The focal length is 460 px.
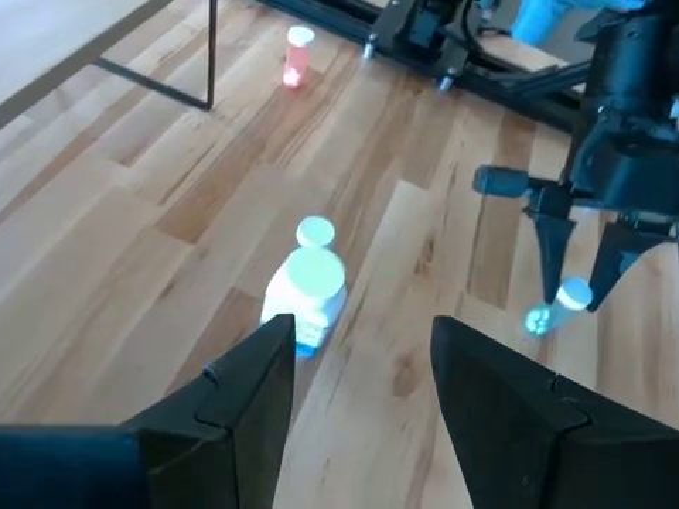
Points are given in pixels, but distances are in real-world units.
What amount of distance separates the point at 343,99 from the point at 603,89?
0.28 metres

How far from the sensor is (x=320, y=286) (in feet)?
0.93

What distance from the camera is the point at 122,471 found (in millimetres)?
34

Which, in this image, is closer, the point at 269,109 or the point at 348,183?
the point at 348,183

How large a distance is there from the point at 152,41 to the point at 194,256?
289 millimetres

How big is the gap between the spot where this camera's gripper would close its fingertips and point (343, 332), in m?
0.26

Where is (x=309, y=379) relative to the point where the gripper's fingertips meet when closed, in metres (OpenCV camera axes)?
(-0.030, 0.072, 0.225)

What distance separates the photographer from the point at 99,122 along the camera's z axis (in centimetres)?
42.3

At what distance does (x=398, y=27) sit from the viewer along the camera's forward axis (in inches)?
23.15

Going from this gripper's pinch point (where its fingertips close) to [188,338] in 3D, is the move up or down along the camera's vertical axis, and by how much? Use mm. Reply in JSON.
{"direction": "down", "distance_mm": 41}

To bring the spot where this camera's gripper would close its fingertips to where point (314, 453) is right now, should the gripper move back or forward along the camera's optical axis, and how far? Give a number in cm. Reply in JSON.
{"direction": "forward", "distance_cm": 19.8}

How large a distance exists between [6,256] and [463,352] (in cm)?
36.5

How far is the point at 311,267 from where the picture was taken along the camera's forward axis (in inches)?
11.35

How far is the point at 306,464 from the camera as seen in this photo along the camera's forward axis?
0.991 ft

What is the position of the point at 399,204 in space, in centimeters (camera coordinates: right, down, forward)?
(5.9, -4.9, 45.4)

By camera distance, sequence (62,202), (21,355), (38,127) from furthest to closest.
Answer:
(38,127), (62,202), (21,355)

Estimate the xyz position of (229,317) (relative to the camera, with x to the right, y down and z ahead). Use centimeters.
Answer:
(-8.4, 4.8, 34.7)

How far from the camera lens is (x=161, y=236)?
371 mm

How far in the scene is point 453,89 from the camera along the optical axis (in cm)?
59.0

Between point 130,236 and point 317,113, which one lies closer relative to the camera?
point 130,236

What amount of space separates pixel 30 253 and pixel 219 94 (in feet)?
0.81

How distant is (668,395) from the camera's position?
1.315ft

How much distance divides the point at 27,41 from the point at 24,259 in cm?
16.0

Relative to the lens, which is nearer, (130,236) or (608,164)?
(608,164)

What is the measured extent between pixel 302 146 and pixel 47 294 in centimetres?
26.4

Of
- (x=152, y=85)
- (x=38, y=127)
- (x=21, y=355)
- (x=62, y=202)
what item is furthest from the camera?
(x=152, y=85)

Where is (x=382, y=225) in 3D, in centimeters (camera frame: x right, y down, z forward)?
(4.0, -2.7, 43.4)
